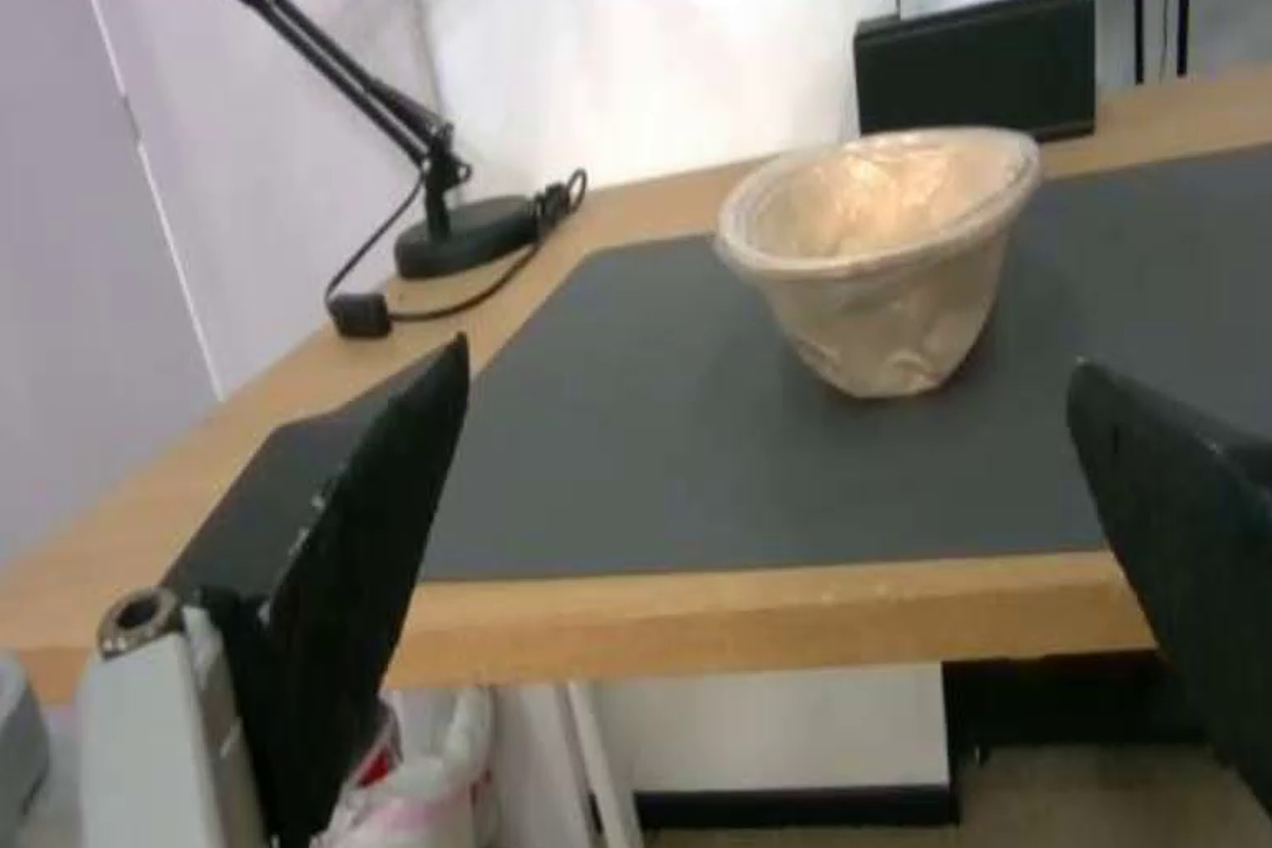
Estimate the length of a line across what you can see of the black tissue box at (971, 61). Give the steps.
Real size ≈ 19.6 cm
Opposite edges: (855, 65), (1095, 57)
Size in the image = √((1095 - 855)² + (65 - 57)²) = 240 px
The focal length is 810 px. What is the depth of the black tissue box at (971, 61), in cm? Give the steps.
Depth = focal length · real size / size in the image = 810 · 19.6 / 240 = 66.2 cm
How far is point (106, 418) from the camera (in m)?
0.928
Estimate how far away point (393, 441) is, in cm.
10.2
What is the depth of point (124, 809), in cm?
6.1
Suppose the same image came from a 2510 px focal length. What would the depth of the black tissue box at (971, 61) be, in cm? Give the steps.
Depth = focal length · real size / size in the image = 2510 · 19.6 / 240 = 205.0 cm
